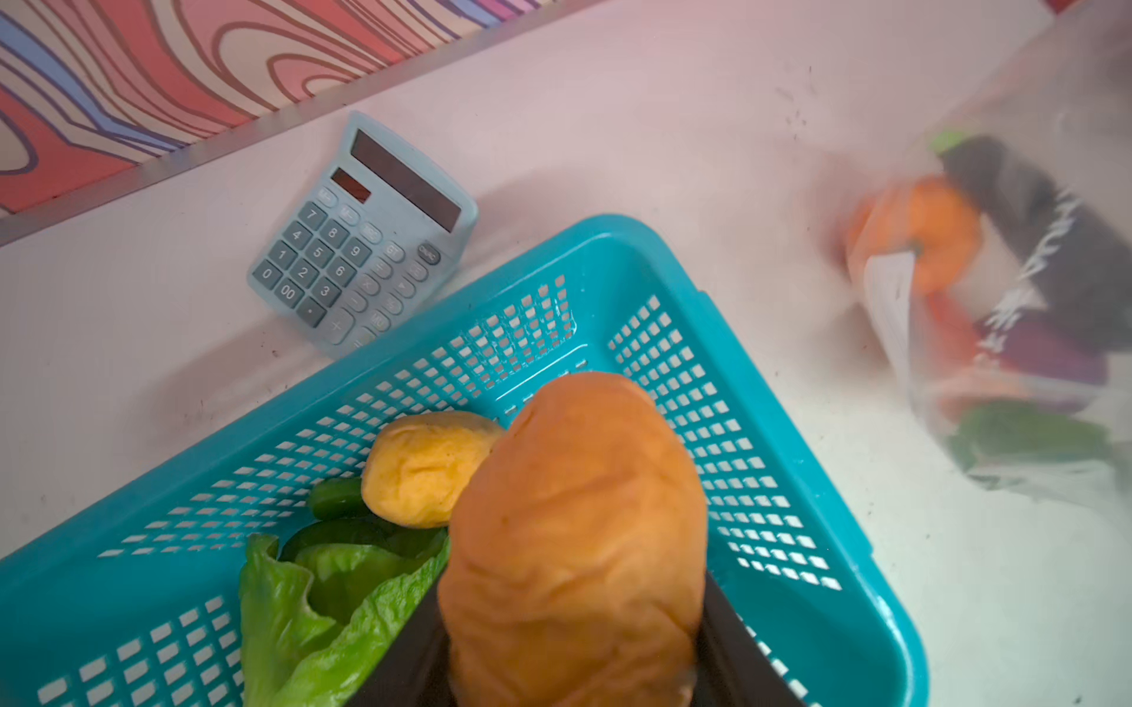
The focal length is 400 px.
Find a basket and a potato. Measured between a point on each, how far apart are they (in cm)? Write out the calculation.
Basket: pixel (612, 233), depth: about 20.5 cm
Potato: pixel (575, 538), depth: about 6.6 cm
Gap across the image: about 8.8 cm
Depth gap = 20.5 - 6.6 = 13.9 cm
Total distance = sqrt(gap across the image^2 + depth gap^2) = sqrt(8.8^2 + 13.9^2) = 16.5 cm
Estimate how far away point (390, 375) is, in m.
0.199
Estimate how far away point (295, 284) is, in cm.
28.6
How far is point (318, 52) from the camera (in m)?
0.327
